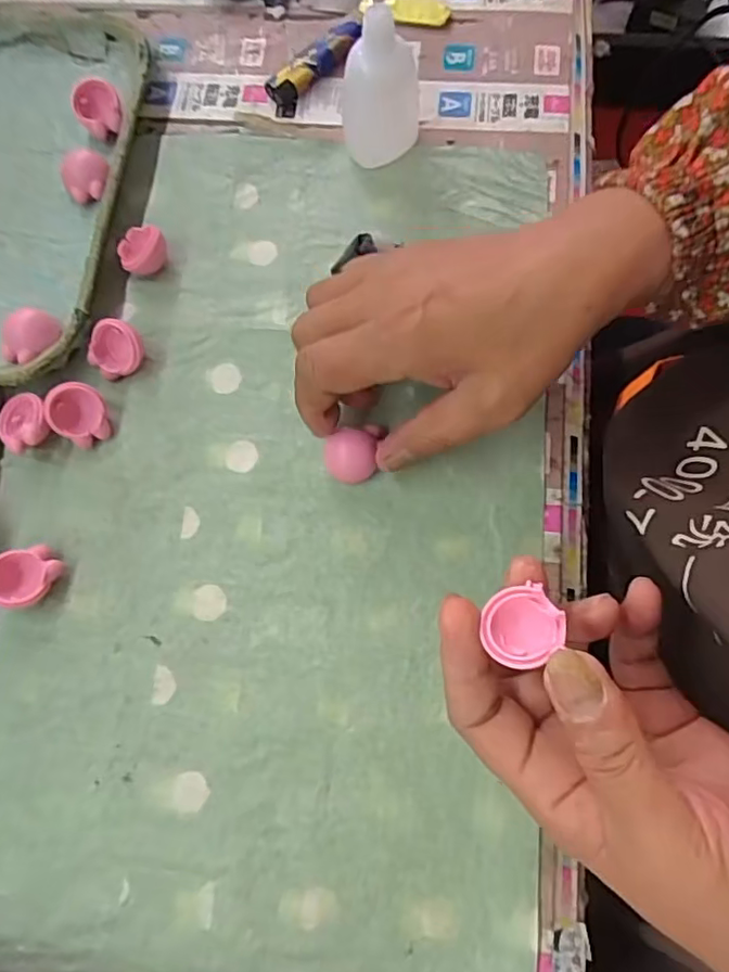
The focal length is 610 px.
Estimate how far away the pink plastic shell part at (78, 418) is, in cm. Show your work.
Edge pixels: (44, 414), (108, 414)
Actual span ≈ 3.4 cm
Span in pixels = 108 − 44 = 64 px
Distance = focal length × actual span ÷ span in pixels = 610 × 3.4 ÷ 64 = 32.4 cm
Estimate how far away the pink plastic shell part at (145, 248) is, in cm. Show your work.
Edge pixels: (142, 225), (142, 277)
Actual span ≈ 3.0 cm
Span in pixels = 277 − 225 = 52 px
Distance = focal length × actual span ÷ span in pixels = 610 × 3.0 ÷ 52 = 35.2 cm
